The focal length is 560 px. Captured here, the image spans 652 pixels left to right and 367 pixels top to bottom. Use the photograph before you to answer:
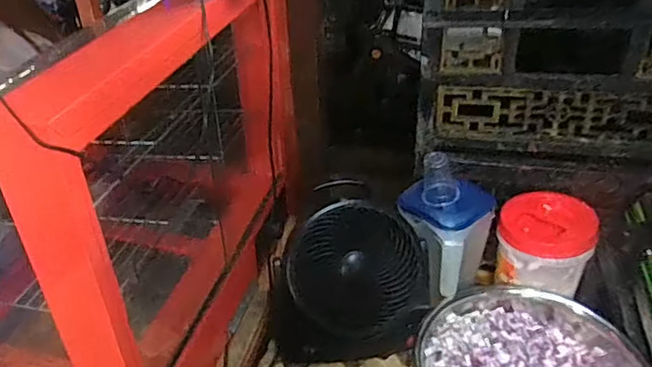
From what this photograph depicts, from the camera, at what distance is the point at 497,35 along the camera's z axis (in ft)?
3.956

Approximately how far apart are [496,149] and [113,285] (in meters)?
0.952

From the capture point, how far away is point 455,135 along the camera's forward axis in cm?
131.3

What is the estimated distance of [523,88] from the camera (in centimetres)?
126.0

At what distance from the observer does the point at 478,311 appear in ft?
3.728

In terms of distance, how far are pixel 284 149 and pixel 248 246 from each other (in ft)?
0.867

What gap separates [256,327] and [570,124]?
79.4 cm

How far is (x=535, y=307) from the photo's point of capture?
1.145m

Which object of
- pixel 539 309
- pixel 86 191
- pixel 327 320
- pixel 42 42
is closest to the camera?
pixel 86 191

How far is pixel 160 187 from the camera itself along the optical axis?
1.177m

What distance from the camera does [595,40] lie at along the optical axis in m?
1.169

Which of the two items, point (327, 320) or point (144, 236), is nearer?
point (327, 320)

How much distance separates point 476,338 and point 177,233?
62.6 centimetres

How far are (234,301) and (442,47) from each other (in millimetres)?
690

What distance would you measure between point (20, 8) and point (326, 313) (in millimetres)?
1382

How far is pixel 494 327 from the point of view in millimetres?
1074

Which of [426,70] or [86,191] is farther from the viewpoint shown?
[426,70]

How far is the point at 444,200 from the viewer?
113.4 cm

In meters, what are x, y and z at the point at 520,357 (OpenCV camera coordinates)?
(0.337, 0.308, 1.044)

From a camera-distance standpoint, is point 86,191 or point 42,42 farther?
point 42,42

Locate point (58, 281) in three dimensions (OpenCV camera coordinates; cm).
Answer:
(-31.5, 11.6, 61.8)

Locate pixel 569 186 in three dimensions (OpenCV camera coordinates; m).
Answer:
(0.519, 0.007, 1.290)

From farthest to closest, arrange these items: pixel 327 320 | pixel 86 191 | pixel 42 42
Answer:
1. pixel 42 42
2. pixel 327 320
3. pixel 86 191
